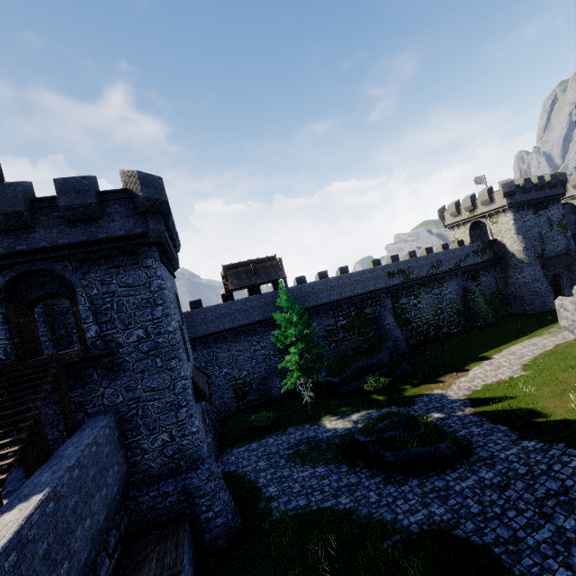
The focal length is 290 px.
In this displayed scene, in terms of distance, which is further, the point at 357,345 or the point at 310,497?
the point at 357,345

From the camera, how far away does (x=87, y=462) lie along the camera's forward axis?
920cm

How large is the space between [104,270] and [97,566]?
10.6m

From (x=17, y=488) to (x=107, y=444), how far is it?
107 inches

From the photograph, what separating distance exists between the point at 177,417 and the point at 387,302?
26.8 metres

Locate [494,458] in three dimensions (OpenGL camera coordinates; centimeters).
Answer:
(932, -770, -1300)

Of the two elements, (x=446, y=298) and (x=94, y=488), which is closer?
(x=94, y=488)

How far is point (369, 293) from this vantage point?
32844 millimetres

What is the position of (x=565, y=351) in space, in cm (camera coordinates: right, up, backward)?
(2184, -499, -2266)

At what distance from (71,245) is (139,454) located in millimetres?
9730

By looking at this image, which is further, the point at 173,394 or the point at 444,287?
the point at 444,287

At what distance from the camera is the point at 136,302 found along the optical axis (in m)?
13.4

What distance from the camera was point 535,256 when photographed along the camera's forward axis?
36500mm

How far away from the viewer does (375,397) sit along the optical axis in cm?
2275

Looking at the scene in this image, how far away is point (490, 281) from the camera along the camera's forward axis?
38969mm

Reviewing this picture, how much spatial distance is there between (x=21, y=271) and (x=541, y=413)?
2662 centimetres

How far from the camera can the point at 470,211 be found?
41469 mm

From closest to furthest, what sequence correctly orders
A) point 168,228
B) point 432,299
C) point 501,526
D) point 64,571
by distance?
1. point 64,571
2. point 501,526
3. point 168,228
4. point 432,299

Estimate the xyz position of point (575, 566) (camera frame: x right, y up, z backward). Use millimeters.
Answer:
(8502, -8236, -8516)

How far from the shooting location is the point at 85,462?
9.09m

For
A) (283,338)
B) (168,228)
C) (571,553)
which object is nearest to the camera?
(571,553)

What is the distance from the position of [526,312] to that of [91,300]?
4616 centimetres

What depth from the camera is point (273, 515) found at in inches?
521
